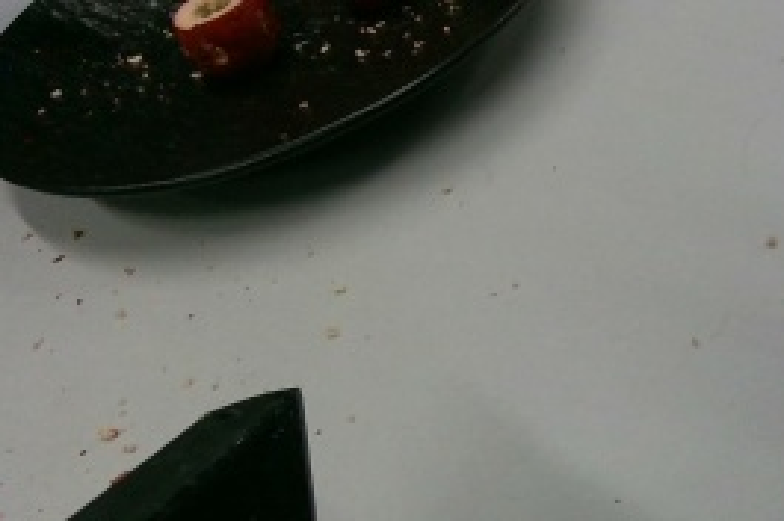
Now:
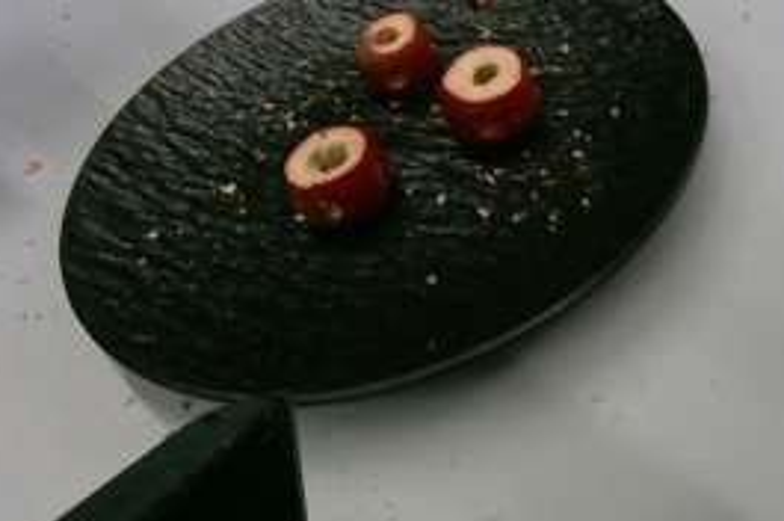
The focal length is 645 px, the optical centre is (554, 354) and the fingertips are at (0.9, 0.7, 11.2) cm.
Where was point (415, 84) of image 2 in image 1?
out of view
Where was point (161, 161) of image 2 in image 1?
[72, 40]
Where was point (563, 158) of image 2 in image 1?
[437, 4]
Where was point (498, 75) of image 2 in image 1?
out of view
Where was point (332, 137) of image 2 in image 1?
out of view
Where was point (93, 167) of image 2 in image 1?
[5, 44]
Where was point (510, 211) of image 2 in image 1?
[383, 49]
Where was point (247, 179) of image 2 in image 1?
[153, 52]
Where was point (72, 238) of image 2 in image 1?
out of view
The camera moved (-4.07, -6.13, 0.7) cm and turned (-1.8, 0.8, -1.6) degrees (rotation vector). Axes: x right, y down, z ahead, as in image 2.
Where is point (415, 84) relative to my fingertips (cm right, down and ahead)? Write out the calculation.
Same point in image 1: out of view, so can't triangulate
Estimated depth ≈ 22.9 cm
Right of the camera = (x − centre x) × depth / focal length = (415 − 554) × 22.9 / 645 = -4.9 cm
Down from the camera = (y − centre y) × depth / focal length = (84 − 354) × 22.9 / 645 = -9.6 cm
Offset = (right, down, depth) − fingertips = (-4.9, -9.6, 22.9) − (0.9, 0.7, 11.2) = (-5.8, -10.3, 11.7) cm
Would the fingertips close on that exact spot? no
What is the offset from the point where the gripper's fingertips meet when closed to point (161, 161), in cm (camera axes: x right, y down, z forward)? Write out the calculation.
Same point in image 1: (72, 40)
Lens distortion: small
Corrected for the turn = (72, 40) rotated by (1.8, -0.8, 1.6) degrees = (59, -3)
Parallax in y = -3 − 161 = -164 px
Pixels from centre = -3 − 354 = -357 px
Depth = (focal length × move down − pixels from centre × move ahead) / parallax = (645 × (-6.13) − (-357) × 0.7) / (-164) = (-3953.85 − (-249.9)) / (-164) = -3703.95 / (-164) = 22.6 cm
Right of the camera = (x − centre x) × depth / focal length = (161 − 554) × 22.6 / 645 = -13.8 cm
Down from the camera = (y − centre y) × depth / focal length = (161 − 354) × 22.6 / 645 = -6.8 cm
Offset = (right, down, depth) − fingertips = (-13.8, -6.8, 22.6) − (0.9, 0.7, 11.2) = (-14.7, -7.5, 11.4) cm
Would the fingertips close on that exact spot? no
